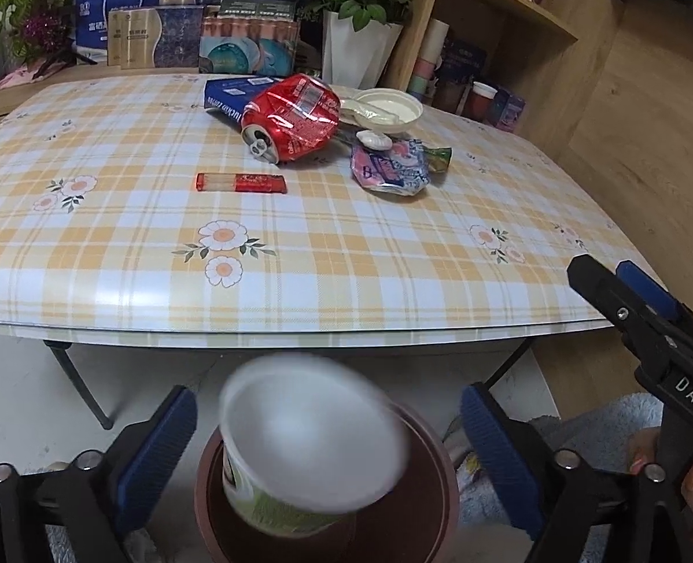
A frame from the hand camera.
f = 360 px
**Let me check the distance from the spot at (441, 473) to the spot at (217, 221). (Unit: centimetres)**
33.2 centimetres

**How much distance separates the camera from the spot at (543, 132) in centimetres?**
81.2 centimetres

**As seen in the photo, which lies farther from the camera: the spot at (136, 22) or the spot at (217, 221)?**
the spot at (136, 22)

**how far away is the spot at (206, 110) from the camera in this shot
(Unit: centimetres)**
43.9 centimetres

